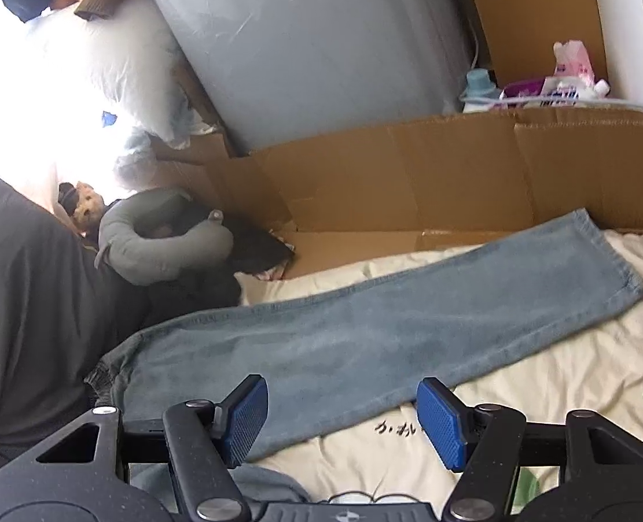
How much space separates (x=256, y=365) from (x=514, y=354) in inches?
15.19

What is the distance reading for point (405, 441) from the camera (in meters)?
0.497

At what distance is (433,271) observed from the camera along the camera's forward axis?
0.669 meters

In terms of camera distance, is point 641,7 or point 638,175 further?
point 638,175

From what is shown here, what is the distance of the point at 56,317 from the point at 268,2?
0.699 m

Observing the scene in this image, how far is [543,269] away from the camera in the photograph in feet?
1.860

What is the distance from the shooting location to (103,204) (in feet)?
2.824

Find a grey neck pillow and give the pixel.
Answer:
(157, 232)

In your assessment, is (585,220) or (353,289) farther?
(353,289)

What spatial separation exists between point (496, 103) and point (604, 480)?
66.7 cm

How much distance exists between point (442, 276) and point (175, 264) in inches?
19.29

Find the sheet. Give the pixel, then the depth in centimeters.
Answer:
[566, 373], 46.5 centimeters

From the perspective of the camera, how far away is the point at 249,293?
2.591ft

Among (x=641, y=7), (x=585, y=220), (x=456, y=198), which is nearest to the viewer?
(x=641, y=7)

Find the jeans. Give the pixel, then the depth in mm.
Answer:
[384,318], 645 mm

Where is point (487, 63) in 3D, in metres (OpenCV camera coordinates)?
(0.308, -0.378, 0.706)

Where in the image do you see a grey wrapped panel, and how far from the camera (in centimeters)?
(296, 19), 61.8 centimeters

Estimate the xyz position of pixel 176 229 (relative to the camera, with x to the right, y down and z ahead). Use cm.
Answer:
(-31.9, -7.0, 90.2)

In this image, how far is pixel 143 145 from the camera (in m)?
0.861

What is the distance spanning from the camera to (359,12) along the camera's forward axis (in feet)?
1.887

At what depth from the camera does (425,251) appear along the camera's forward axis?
0.726 m
